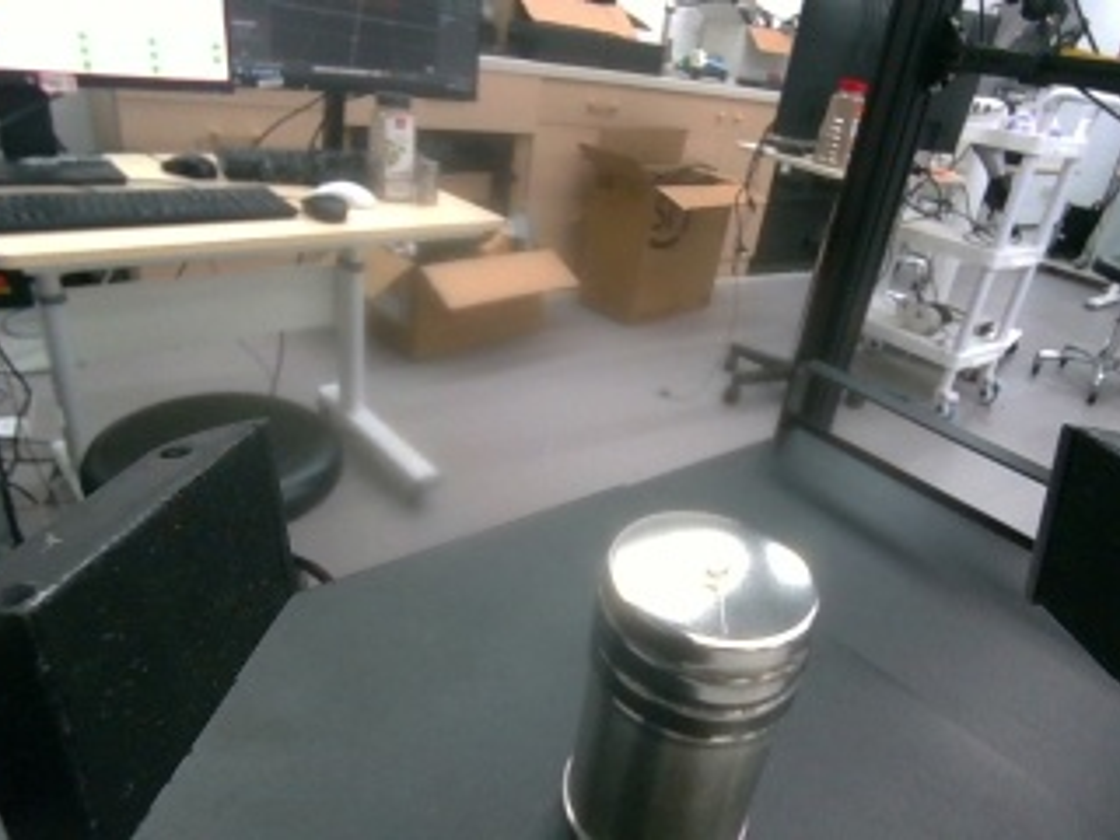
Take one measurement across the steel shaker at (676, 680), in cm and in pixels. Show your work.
Actual size ≈ 3.6 cm
Edge pixels: (593, 666), (789, 701)
Size in pixels = √((789 - 593)² + (701 - 666)²) = 199 px
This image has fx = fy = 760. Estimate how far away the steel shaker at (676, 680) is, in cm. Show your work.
Distance = focal length · actual size / size in pixels = 760 · 3.6 / 199 = 13.7 cm
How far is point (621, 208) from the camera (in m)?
2.659
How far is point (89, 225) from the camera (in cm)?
105.4
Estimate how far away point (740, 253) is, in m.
3.269
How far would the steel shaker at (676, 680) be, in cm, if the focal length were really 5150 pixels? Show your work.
Distance = focal length · actual size / size in pixels = 5150 · 3.6 / 199 = 93.2 cm
